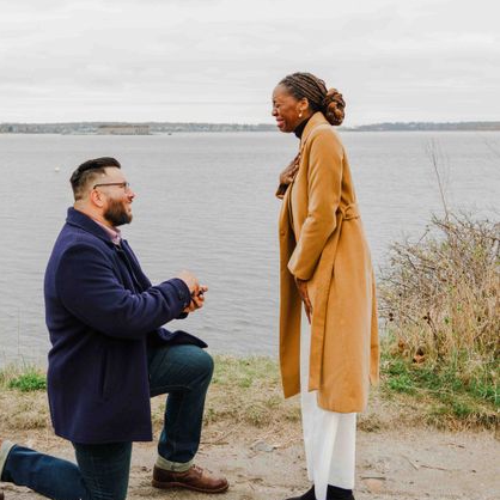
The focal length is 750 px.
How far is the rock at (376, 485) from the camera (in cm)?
469.5
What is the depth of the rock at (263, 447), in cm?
518.8
